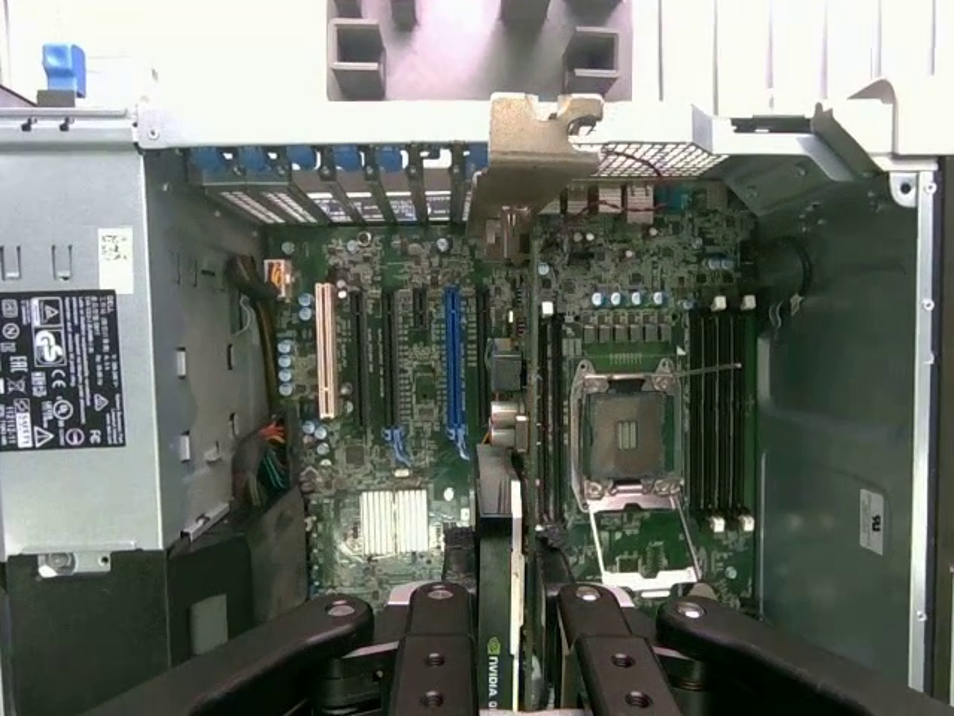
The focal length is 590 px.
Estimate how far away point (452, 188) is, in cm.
29.7
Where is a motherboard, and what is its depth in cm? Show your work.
Pixel: (425, 342)
Opposite edges: (284, 405), (753, 393)
Apparent span = sqrt((753 - 284)^2 + (405 - 393)^2) = 469 px
Real span ≈ 31.5 cm
Depth = focal length * real span / apparent span = 590 * 31.5 / 469 = 39.6 cm
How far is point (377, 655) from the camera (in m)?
0.097
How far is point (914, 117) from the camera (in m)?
0.244
